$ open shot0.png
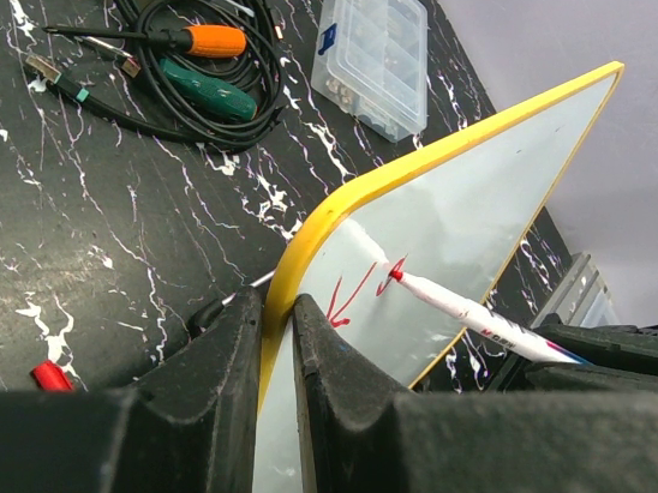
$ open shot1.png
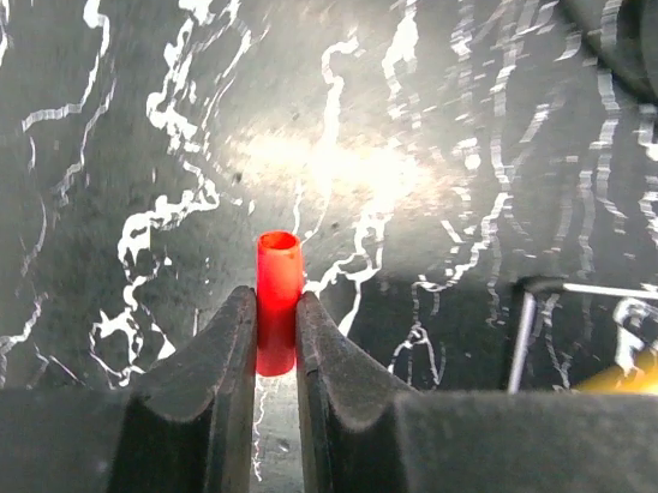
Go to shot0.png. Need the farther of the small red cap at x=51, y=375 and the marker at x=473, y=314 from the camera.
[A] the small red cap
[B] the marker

A

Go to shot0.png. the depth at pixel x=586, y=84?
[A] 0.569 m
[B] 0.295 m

B

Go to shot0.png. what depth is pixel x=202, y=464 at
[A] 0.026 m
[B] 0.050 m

B

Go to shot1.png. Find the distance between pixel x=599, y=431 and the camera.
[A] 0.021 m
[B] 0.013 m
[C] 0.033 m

C

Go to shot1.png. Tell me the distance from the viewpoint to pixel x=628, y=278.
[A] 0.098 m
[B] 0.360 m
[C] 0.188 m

B

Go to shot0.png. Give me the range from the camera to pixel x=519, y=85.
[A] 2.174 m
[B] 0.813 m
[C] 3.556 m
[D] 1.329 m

B

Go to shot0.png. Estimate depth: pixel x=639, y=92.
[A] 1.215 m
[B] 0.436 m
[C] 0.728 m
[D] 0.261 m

C

